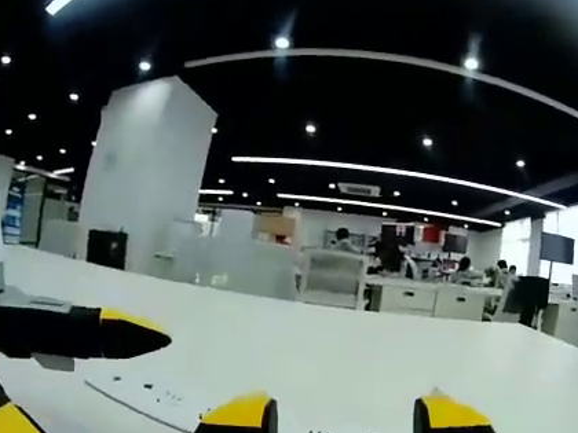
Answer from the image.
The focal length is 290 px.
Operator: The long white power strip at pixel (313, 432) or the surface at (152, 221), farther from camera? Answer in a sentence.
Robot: It would be the surface at (152, 221).
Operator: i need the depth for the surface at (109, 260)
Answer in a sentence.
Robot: I'd say 2.26 m.
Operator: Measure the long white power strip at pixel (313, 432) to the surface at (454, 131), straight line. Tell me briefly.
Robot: Roughly 4.26 m in a straight line.
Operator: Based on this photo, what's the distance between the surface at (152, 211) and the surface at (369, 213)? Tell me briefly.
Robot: Estimated: 3.69 m.
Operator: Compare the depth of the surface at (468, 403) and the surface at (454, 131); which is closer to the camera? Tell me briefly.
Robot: The surface at (468, 403), it seems.
